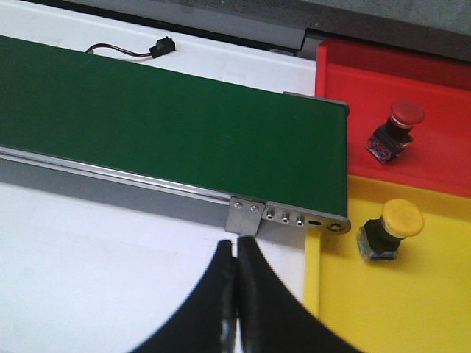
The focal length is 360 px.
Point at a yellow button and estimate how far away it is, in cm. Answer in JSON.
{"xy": [402, 220], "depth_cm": 32.9}
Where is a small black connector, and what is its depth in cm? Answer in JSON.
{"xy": [164, 45], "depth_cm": 54.1}
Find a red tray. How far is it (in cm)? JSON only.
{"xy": [362, 75], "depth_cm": 56.4}
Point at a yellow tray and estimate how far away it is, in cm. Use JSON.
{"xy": [406, 304], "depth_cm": 35.7}
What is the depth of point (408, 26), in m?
0.50
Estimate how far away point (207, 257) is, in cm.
37.0
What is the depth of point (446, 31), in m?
0.49
